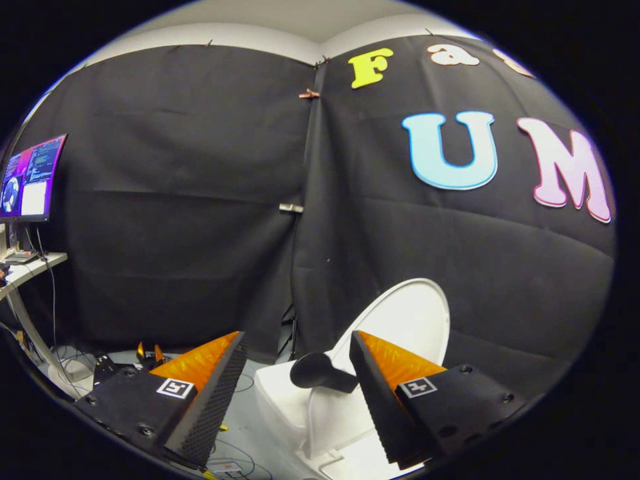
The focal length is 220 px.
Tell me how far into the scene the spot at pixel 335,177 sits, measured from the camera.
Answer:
96.9 centimeters
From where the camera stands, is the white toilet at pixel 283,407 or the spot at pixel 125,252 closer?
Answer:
The white toilet at pixel 283,407
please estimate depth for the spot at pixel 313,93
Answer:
100.9 centimeters
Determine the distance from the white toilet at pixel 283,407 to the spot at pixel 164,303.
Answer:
79.4 centimeters
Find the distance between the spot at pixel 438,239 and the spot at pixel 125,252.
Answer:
110.0 centimeters
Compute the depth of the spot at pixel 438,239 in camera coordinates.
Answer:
60.2 centimeters
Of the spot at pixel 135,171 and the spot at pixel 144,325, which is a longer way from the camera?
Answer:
The spot at pixel 144,325
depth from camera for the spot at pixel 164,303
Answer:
73.4 centimeters
